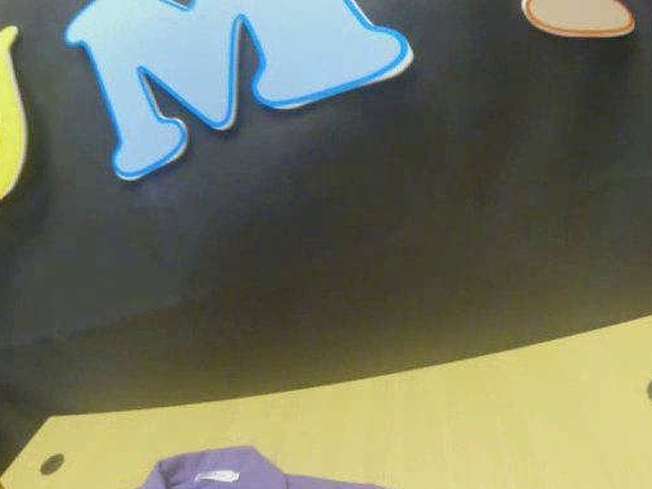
<question>Give the depth of pixel x=552, y=236 relative to the camera.</question>
<answer>about 40 cm</answer>
<question>Pixel x=126, y=53 — depth?</question>
<answer>about 39 cm</answer>
<question>How far does the camera sit from pixel x=594, y=363?</question>
<answer>about 38 cm</answer>
<question>What distance separates pixel x=235, y=401 from the camera?</question>
<answer>about 53 cm</answer>
<question>distance camera pixel x=325, y=19</question>
<answer>about 34 cm</answer>
<question>What depth would a depth sensor at the camera report for pixel x=270, y=286?</question>
<answer>about 47 cm</answer>
